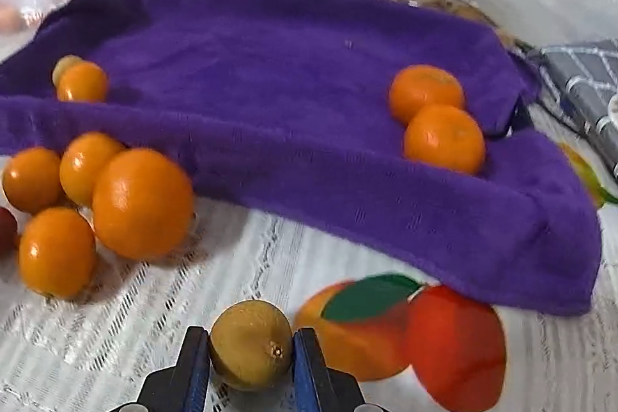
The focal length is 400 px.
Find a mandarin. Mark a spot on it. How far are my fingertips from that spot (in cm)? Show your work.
Where the fingertips would meet: at (253, 348), depth ~ 12.9 cm
Mandarin: at (141, 194), depth ~ 13.4 cm
Forward = object depth - fingertip depth = 13.4 - 12.9 = 0.5 cm
Right of the fingertips ~ -3.9 cm
Down from the fingertips ~ -5.2 cm
Total distance = sqrt(forward**2 + right**2 + down**2) = sqrt(0.5**2 + (-3.9)**2 + (-5.2)**2) = 6.5 cm
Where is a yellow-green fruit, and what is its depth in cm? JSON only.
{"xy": [251, 336], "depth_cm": 10.7}
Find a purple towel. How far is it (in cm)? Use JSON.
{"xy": [259, 85], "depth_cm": 22.6}
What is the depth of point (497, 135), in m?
0.182
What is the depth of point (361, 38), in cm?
26.6
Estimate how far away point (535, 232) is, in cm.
12.1
